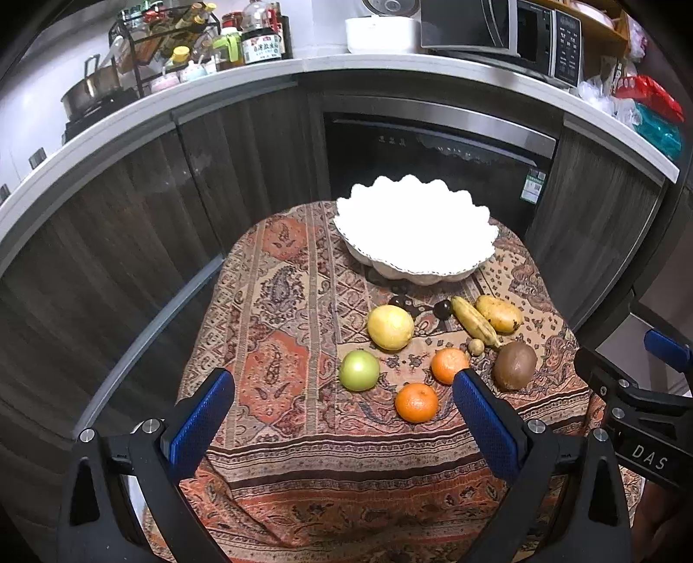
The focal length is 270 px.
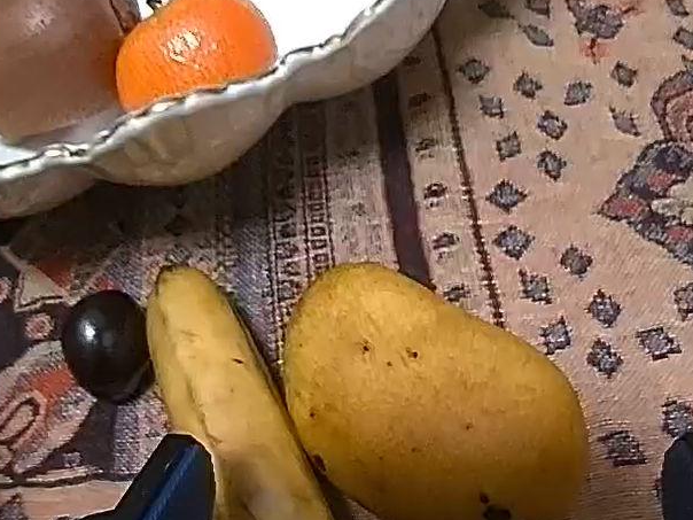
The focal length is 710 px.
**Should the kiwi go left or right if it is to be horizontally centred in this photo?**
right

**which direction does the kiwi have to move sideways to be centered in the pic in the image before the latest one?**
left

